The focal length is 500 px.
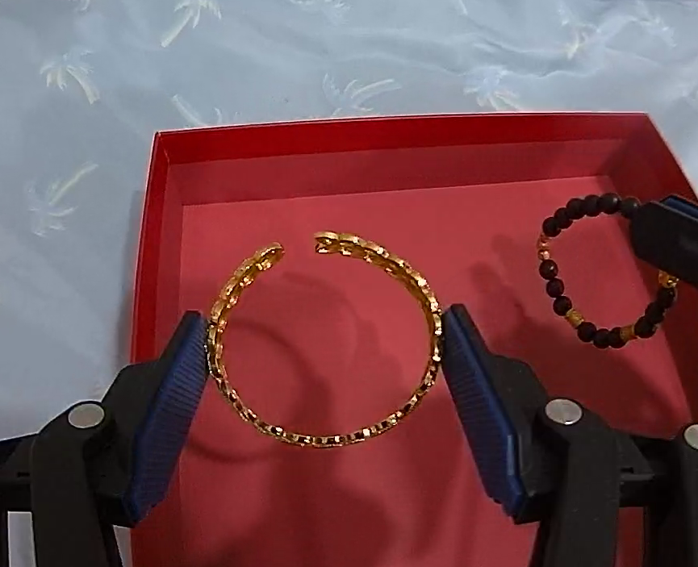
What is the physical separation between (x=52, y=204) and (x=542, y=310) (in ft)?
0.790

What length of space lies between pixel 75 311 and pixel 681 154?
355 mm

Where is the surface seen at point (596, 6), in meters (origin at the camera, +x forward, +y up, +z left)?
(0.298, 0.198, -0.193)

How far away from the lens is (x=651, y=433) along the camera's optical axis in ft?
0.621

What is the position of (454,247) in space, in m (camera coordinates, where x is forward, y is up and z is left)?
(0.226, 0.016, -0.049)

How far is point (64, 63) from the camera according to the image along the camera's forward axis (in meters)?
0.247

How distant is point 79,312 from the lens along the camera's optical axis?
195 mm

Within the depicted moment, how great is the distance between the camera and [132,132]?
0.780 feet

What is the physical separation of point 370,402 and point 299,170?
10.4 cm

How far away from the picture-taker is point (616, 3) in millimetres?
299

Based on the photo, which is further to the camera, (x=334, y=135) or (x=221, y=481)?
(x=334, y=135)

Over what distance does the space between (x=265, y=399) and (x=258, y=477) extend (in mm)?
31

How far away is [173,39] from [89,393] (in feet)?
0.695

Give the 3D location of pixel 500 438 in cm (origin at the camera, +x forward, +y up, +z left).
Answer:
(7.7, -2.6, -2.5)

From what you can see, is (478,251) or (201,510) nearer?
(201,510)

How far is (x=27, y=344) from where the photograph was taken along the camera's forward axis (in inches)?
7.26

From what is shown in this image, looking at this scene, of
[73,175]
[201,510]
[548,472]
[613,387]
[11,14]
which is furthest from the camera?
[11,14]

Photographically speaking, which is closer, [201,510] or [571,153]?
[201,510]

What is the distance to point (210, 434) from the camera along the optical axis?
178mm

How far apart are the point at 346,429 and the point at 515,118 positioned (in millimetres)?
151

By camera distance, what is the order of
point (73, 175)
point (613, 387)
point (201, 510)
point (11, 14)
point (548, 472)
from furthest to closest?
point (11, 14) → point (73, 175) → point (613, 387) → point (201, 510) → point (548, 472)

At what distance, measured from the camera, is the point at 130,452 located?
7.1 centimetres

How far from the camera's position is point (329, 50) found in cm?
26.7
